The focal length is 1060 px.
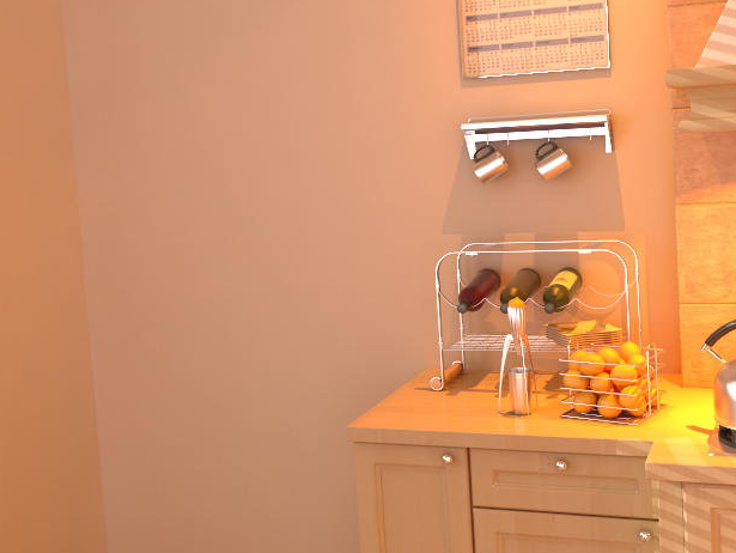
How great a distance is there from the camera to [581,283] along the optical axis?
115 inches

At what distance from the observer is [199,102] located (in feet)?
10.9

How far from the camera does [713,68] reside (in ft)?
6.86

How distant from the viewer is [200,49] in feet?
10.8

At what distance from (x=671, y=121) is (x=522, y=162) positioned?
462 mm

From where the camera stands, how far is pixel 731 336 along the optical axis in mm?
2696

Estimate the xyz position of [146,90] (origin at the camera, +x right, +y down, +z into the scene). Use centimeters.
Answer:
(-71, -60, 339)

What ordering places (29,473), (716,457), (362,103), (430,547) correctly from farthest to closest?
(29,473) > (362,103) > (430,547) > (716,457)

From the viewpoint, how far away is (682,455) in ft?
7.30

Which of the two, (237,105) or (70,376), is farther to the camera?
(70,376)

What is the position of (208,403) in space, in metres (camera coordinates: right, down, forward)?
(-0.52, 0.41, 3.48)

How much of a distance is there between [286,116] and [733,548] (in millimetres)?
1775

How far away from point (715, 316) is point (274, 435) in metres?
1.43

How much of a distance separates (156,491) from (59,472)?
327mm

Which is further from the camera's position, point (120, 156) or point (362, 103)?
point (120, 156)

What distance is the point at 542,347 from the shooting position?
120 inches

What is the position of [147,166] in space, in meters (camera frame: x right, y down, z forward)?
(-0.71, -0.36, 3.43)

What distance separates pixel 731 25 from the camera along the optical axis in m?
2.16

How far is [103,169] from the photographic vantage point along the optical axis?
350 cm

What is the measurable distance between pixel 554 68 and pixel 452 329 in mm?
810

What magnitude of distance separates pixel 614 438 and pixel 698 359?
1.62 ft

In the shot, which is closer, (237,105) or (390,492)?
(390,492)

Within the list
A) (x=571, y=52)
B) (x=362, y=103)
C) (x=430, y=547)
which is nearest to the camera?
(x=430, y=547)
